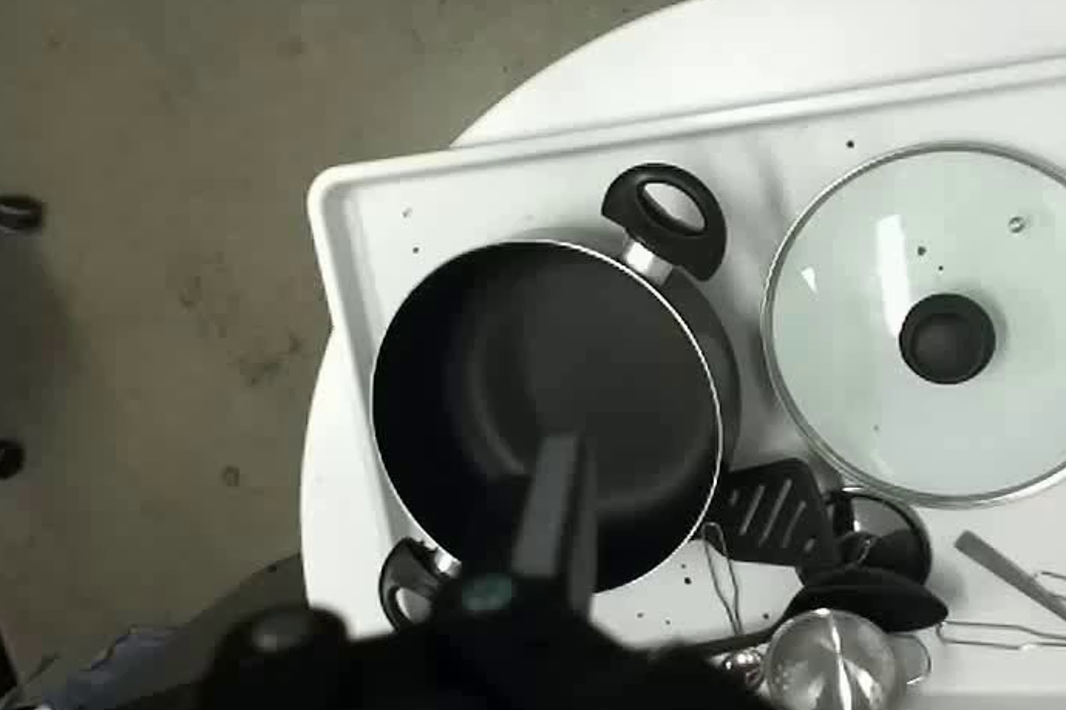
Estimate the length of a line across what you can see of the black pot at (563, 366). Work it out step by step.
Real span ≈ 26.5 cm
Opposite edges: (395, 493), (722, 328)
Span in the image = √((722 - 395)² + (493 - 328)²) = 366 px
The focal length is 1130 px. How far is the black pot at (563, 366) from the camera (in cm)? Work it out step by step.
Depth = focal length × real span / span in the image = 1130 × 26.5 / 366 = 81.8 cm
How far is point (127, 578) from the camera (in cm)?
200.9
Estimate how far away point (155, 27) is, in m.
1.69
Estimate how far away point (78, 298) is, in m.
1.87
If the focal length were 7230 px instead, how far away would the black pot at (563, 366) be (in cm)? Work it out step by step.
Depth = focal length × real span / span in the image = 7230 × 26.5 / 366 = 523.5 cm
